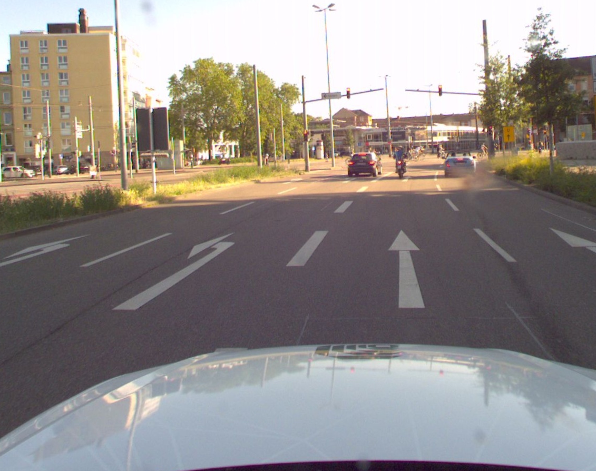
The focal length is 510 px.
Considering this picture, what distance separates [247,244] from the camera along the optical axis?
29.8ft

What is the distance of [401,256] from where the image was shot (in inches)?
295

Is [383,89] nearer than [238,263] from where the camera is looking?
No

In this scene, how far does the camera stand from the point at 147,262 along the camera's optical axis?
26.1 ft

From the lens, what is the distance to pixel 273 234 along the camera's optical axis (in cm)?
1000

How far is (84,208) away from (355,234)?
26.0ft

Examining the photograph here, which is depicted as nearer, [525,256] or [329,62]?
[525,256]

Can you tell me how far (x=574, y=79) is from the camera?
15.9m

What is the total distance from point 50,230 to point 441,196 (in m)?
10.9

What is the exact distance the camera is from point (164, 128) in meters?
19.4

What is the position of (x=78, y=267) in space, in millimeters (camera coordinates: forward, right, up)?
(7738, -3044, -389)

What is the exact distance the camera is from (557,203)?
1313 centimetres

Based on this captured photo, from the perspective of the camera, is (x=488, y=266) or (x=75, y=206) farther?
(x=75, y=206)

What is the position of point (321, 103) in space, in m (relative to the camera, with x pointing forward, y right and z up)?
(37.57, 1.88, 9.82)

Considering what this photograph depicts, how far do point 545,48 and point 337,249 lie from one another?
14.2 m

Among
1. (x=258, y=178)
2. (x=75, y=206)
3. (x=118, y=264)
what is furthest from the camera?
(x=258, y=178)

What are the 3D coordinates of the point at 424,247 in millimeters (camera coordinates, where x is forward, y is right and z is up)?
(7974, 2005, -177)

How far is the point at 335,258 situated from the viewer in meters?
7.54

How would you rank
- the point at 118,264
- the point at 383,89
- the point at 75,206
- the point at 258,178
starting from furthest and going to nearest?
the point at 383,89, the point at 258,178, the point at 75,206, the point at 118,264

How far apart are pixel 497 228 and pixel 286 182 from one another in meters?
17.0

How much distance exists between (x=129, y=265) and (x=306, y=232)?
3.56m

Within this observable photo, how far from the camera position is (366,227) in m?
10.3

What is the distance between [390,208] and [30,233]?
26.8ft
